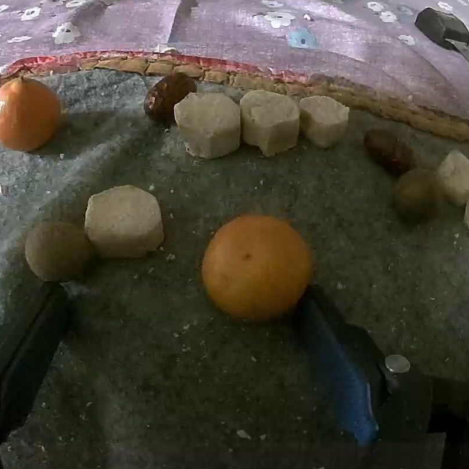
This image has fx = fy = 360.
Operator: After releasing the larger orange @ [255, 264], which way in the camera image should the wrist move to get to the smaller orange @ [24, 116], right or left?
Robot: Left.
Operator: Which direction, left or right, would you tug the smaller orange @ [24, 116] to get it nearer the middle of the image?
Robot: Right.
